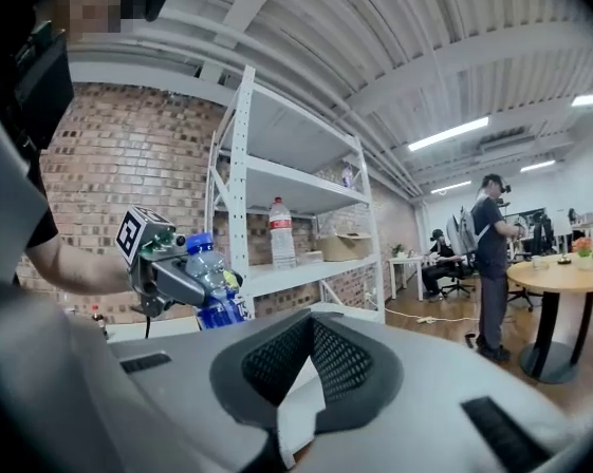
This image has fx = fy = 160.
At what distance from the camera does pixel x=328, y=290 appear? 1.42 m
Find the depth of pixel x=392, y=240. 2.99 m
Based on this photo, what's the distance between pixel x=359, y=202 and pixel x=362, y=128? 1.74 m
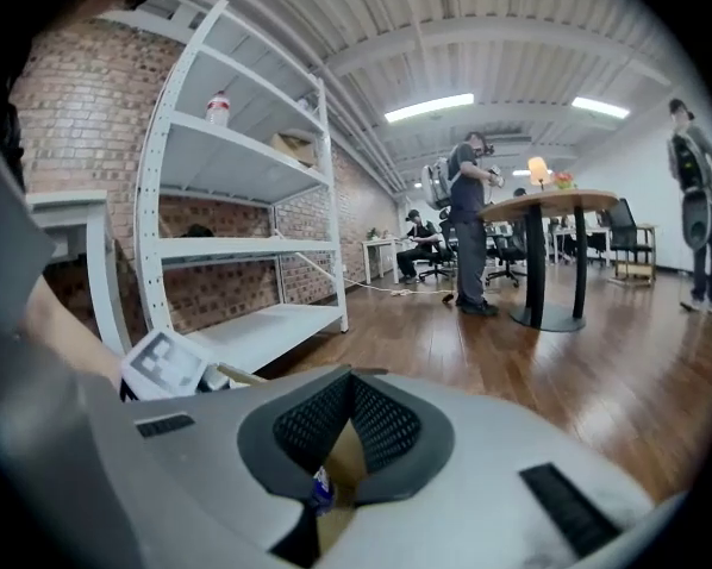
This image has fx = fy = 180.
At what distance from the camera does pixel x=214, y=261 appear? 0.97 m
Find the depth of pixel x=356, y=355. 0.91 m
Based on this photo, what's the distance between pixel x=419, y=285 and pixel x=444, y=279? 0.58 m
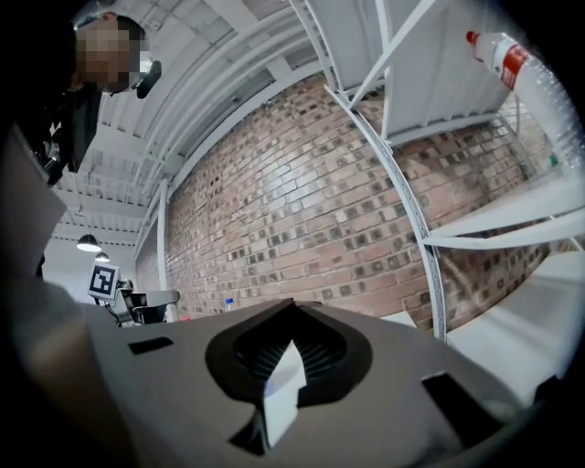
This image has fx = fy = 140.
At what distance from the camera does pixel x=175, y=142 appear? 1.43 m
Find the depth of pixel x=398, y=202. 0.47 m
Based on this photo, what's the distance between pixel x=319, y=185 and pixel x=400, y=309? 0.65 m
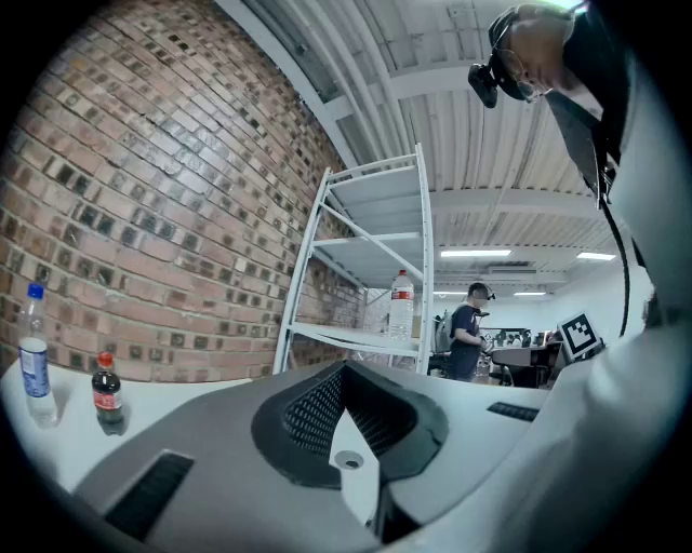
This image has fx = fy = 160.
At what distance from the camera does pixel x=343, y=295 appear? 1.29 m
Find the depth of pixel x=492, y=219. 2.17 m
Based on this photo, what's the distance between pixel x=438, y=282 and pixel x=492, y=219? 2.87 m
